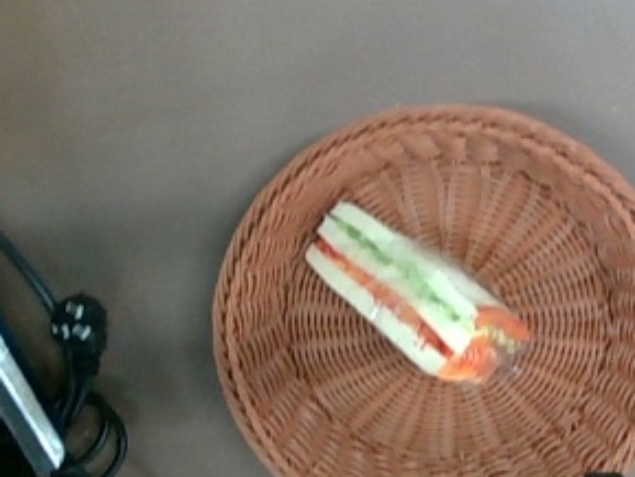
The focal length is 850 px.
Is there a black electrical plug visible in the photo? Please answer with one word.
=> Yes
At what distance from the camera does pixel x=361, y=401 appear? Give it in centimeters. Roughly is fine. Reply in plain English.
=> Looks like 60 centimetres.
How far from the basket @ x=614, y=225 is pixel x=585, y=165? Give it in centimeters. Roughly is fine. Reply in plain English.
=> ~5 centimetres
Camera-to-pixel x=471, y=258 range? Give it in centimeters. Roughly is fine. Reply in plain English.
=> Maybe 56 centimetres.
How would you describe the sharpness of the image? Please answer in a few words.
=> Slightly blurry and soft
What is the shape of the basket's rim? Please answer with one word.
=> Round
